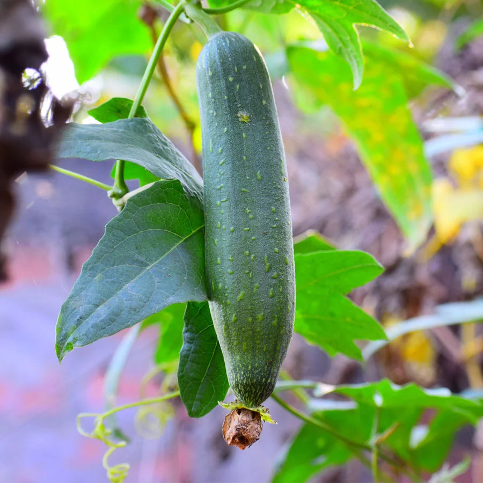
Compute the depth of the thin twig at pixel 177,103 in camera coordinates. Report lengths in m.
0.515 metres
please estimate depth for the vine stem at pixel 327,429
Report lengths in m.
0.473 metres
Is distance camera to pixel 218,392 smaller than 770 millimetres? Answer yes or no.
yes
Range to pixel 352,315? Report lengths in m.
0.411 metres
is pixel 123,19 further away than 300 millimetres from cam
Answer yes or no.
yes
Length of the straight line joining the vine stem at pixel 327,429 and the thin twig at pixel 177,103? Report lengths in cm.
22.6 centimetres
